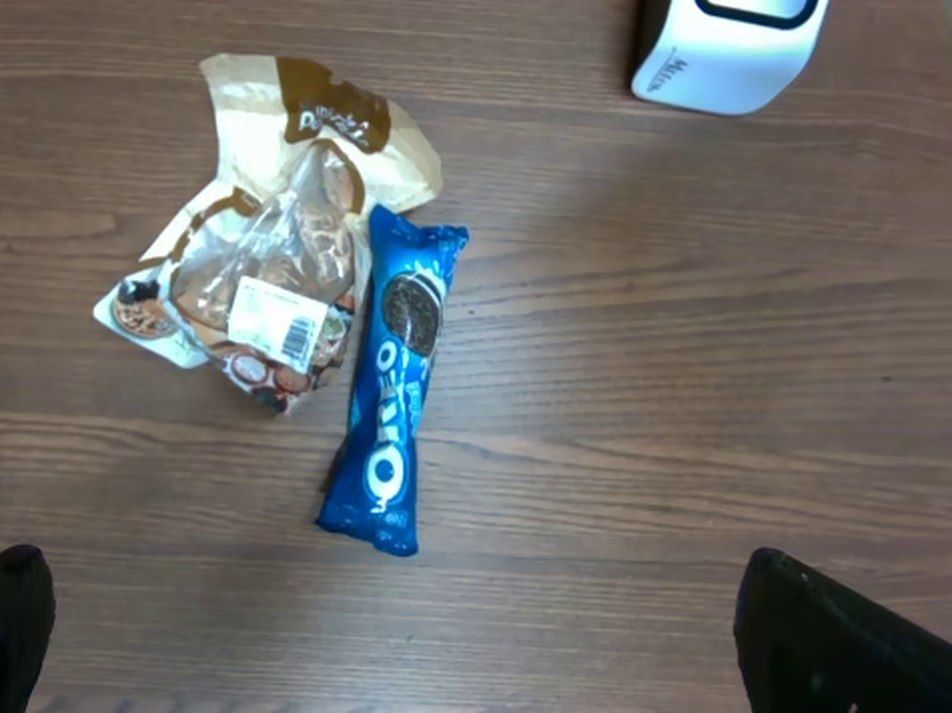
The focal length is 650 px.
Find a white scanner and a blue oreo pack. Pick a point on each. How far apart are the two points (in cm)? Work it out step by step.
White scanner: pixel (728, 43), depth ≈ 36.9 cm
Blue oreo pack: pixel (393, 383), depth ≈ 36.3 cm
Offset in the image plane ≈ 27.3 cm
Depth offset = 36.9 - 36.3 = 0.6 cm
Straight-line distance = √(offset in the image plane² + depth offset²) = √(27.3² + 0.6²) = 27.3 cm
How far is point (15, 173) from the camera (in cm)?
39.6
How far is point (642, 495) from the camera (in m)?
0.408
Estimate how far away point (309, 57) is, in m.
0.414
